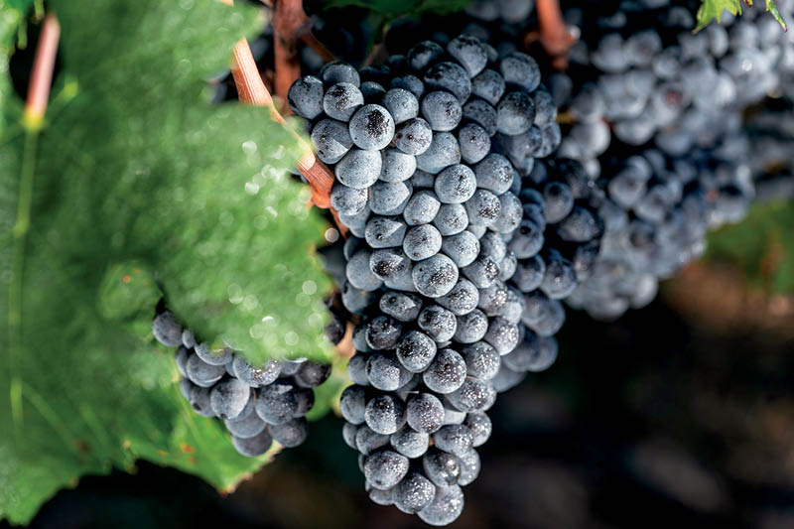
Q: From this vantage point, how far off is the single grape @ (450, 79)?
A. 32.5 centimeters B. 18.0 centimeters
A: A
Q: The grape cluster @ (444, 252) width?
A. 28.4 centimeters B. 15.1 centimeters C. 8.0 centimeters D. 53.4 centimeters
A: C
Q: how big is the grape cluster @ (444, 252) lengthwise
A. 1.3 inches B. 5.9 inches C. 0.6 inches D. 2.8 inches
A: B
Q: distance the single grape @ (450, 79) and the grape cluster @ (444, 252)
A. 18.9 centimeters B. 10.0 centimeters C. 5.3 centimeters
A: C
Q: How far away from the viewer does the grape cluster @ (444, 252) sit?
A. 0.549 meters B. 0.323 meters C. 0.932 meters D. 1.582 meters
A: B
